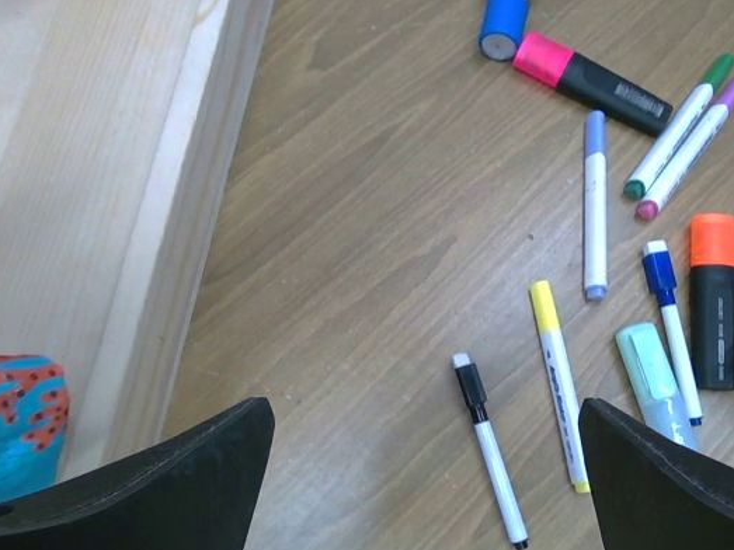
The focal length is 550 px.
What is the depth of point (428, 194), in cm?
34.4
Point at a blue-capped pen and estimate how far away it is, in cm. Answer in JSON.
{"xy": [657, 258], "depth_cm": 32.6}
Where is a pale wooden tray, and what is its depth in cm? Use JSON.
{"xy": [121, 96], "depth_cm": 34.7}
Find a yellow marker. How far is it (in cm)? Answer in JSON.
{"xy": [542, 293], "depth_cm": 32.3}
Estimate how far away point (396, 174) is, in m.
0.35
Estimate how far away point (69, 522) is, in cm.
7.1
